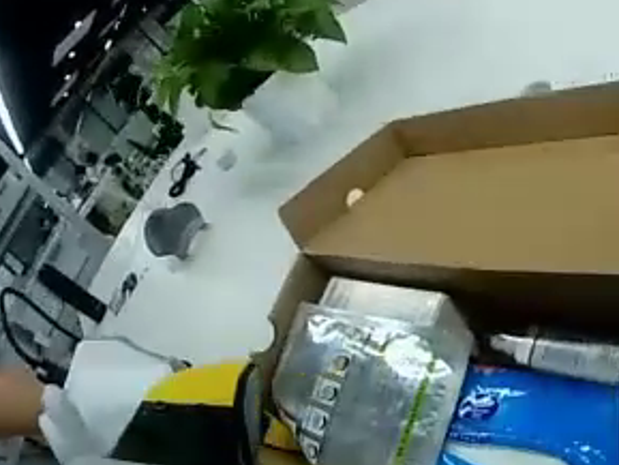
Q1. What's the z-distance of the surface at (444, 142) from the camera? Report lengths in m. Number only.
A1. 0.391

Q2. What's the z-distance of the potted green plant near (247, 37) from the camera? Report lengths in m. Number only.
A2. 0.661

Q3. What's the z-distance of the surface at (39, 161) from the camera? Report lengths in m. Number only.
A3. 5.466

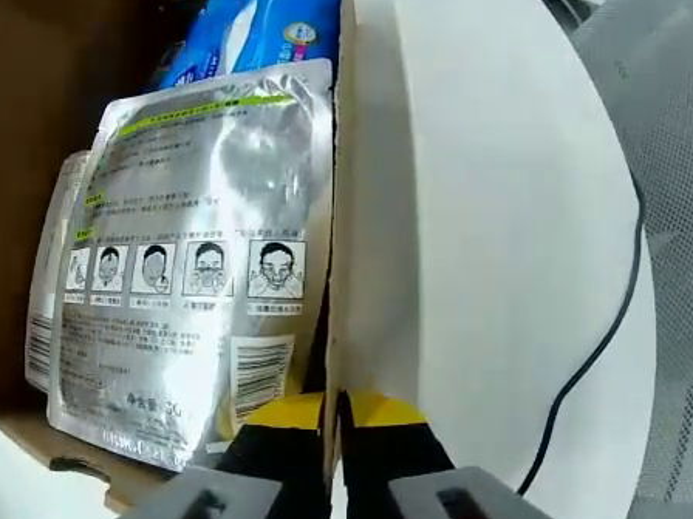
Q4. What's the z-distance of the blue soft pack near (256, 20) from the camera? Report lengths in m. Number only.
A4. 0.134

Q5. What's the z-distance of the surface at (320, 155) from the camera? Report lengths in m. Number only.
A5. 0.106

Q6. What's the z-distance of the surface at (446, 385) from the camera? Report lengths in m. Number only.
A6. 0.144

